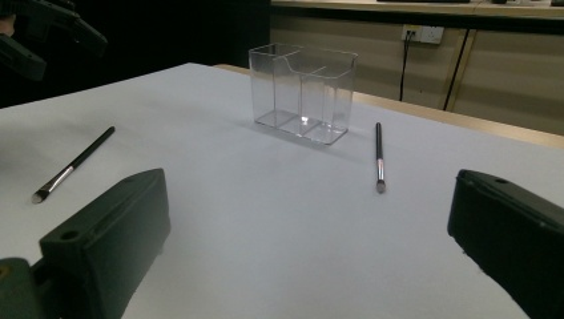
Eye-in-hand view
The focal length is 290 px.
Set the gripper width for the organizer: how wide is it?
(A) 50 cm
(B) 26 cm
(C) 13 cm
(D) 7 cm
(C)
